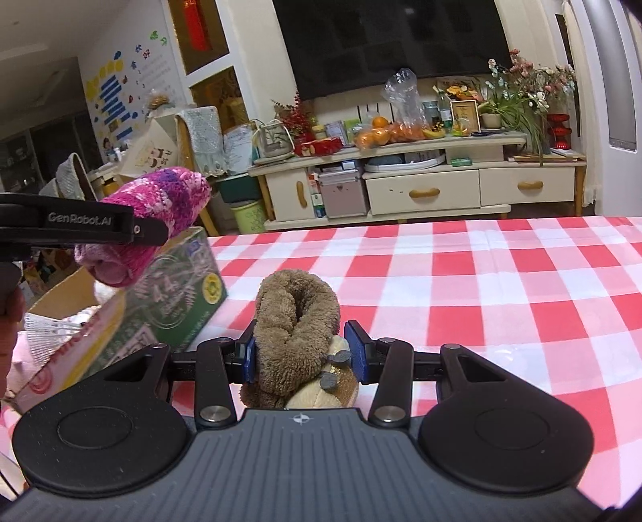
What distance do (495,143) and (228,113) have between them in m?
1.55

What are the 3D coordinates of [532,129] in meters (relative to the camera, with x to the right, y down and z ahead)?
(1.021, -0.579, 0.977)

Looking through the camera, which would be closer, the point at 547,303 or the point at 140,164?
the point at 547,303

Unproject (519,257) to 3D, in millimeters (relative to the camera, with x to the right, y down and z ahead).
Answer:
(268, 0, 309)

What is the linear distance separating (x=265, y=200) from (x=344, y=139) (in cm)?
54.1

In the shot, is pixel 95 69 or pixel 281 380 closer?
pixel 281 380

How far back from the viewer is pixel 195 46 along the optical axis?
1491 mm

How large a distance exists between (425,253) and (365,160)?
1.12 metres

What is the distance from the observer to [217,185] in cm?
170.7

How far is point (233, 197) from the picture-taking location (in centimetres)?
171.5

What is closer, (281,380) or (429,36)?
(281,380)

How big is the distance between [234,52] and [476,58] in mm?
1368

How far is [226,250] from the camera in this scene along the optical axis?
0.57 m

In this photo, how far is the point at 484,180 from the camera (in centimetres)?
113.0

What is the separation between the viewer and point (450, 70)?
1133 mm

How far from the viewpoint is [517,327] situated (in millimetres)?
220

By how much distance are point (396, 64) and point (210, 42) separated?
1.16m

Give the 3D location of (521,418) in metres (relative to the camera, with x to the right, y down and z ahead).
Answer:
(0.048, 0.035, 0.046)

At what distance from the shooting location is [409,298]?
30.6 centimetres

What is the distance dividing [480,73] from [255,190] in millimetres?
1372

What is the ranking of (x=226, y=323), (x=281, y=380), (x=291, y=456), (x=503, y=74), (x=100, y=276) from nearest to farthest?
(x=291, y=456) → (x=281, y=380) → (x=100, y=276) → (x=226, y=323) → (x=503, y=74)

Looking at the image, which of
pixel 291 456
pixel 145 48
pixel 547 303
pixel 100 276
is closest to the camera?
pixel 291 456

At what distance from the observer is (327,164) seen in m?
1.43
